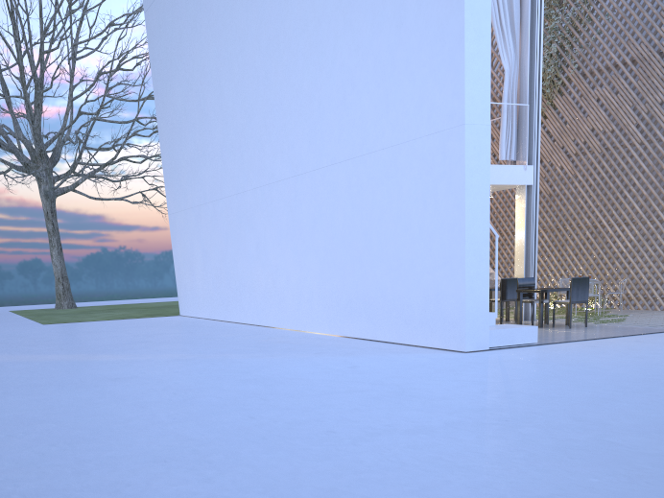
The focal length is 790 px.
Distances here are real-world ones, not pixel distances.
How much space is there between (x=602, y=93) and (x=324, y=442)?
772cm

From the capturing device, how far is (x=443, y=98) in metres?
5.68

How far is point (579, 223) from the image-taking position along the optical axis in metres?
9.80

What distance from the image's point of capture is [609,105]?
30.9 feet

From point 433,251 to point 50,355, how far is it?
129 inches

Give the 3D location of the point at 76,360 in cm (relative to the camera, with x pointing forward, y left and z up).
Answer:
(623, 195, -82)

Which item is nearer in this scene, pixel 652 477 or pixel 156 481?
pixel 652 477

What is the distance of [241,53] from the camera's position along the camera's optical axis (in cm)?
908

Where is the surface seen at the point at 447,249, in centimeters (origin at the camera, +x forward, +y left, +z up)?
(563, -78, 0)

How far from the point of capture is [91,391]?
14.5ft

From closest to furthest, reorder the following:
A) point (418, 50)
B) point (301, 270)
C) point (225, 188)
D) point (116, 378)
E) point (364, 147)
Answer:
1. point (116, 378)
2. point (418, 50)
3. point (364, 147)
4. point (301, 270)
5. point (225, 188)

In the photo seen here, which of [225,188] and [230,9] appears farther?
[225,188]

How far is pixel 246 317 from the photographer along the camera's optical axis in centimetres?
957

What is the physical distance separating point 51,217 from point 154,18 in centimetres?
677

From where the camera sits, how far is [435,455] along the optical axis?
247 centimetres

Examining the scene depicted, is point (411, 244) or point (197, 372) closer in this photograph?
point (197, 372)

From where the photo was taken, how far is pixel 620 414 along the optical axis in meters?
3.01

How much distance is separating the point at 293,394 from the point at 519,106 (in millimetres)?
4965

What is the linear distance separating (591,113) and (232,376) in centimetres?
635

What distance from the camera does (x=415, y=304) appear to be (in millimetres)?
6035

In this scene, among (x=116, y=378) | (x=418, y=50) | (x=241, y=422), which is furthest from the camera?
(x=418, y=50)

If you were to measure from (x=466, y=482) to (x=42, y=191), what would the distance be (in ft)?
54.2

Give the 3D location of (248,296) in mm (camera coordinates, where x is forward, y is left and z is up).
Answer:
(9453, 956, -533)
